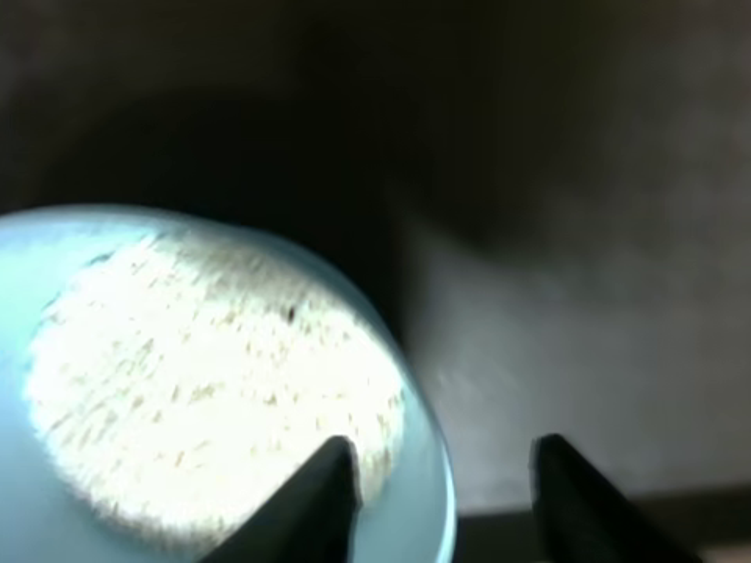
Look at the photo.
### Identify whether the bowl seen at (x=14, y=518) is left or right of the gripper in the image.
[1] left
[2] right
1

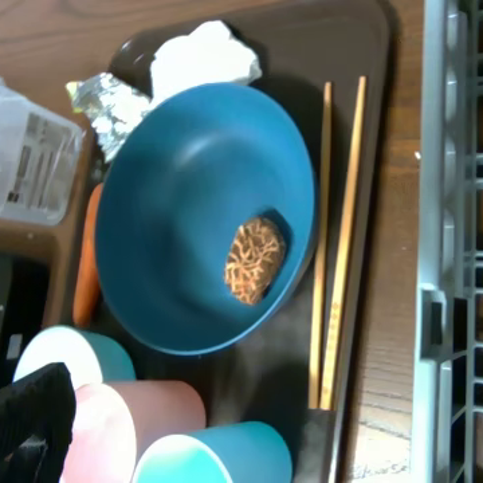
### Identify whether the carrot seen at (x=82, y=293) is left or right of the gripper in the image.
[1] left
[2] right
1

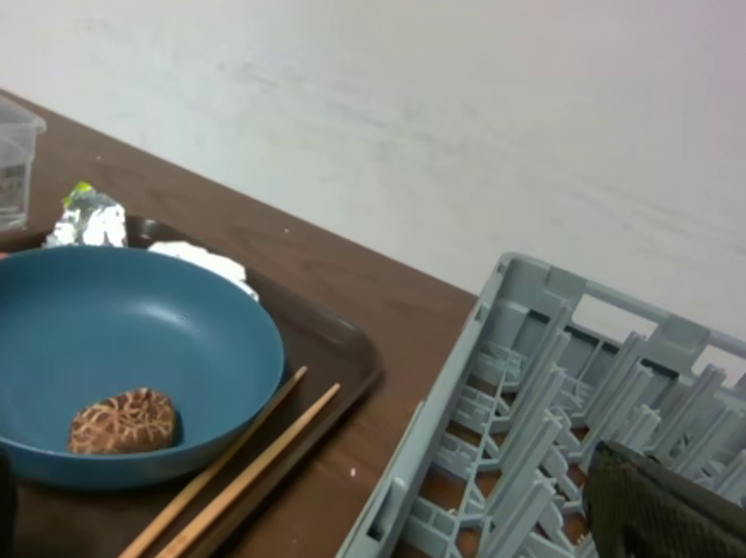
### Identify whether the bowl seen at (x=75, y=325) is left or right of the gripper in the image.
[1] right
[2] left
2

